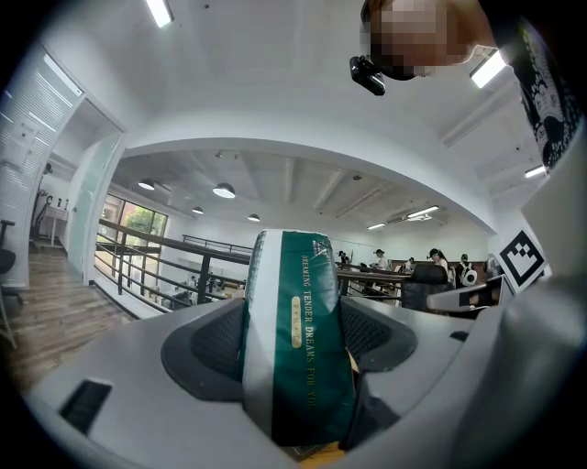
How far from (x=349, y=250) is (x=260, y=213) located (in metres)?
5.004

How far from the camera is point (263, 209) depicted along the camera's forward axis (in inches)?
274.78

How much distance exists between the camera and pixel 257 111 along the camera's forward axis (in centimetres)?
132.5

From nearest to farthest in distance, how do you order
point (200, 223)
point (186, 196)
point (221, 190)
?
point (221, 190)
point (186, 196)
point (200, 223)

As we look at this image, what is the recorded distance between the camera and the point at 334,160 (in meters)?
1.403

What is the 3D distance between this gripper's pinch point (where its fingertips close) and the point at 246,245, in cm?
705.4

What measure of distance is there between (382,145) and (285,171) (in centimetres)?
350.0

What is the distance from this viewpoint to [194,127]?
124.6 cm

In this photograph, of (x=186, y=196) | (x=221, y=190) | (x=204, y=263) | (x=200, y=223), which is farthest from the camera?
(x=200, y=223)

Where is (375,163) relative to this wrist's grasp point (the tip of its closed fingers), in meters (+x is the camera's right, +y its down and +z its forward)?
(0.915, -0.825, 1.190)

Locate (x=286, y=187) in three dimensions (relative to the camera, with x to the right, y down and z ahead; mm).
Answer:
(-211, -1845, 5397)

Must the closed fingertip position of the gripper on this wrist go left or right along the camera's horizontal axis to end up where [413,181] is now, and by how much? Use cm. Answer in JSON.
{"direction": "right", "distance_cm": 152.6}

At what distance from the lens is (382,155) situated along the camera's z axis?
52.47 inches

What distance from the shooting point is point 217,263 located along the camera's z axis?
6.385m

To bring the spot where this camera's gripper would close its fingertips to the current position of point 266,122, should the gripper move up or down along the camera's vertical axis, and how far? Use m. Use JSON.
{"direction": "up", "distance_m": 1.299}

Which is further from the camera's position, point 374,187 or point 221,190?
point 374,187

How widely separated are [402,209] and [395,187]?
1746 mm

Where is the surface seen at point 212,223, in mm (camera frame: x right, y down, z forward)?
(-4106, -477, 6588)

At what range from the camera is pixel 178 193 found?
428.1cm

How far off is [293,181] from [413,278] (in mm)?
4857

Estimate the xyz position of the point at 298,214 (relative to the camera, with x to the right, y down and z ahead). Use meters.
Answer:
(0.347, -0.964, 7.183)

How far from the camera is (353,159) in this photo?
1.322 metres

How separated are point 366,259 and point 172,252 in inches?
397.50

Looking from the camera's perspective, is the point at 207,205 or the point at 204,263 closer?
the point at 204,263

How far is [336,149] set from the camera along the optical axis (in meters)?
1.285

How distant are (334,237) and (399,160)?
5901 mm

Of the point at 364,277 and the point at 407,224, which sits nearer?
the point at 364,277
